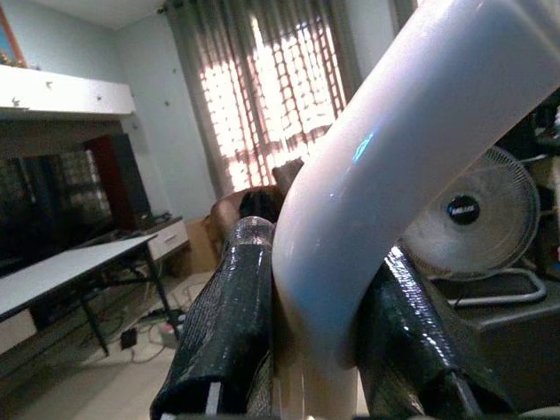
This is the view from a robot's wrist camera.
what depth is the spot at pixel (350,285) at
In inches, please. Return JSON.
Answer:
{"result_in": 2.5}
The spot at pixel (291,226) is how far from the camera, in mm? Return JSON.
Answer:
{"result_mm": 67}
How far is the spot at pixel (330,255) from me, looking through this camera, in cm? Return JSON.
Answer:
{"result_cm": 6.2}
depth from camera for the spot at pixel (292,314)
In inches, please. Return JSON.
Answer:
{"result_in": 2.7}
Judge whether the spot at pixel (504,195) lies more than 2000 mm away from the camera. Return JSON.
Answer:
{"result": false}
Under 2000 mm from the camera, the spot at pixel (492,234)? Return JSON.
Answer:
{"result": true}
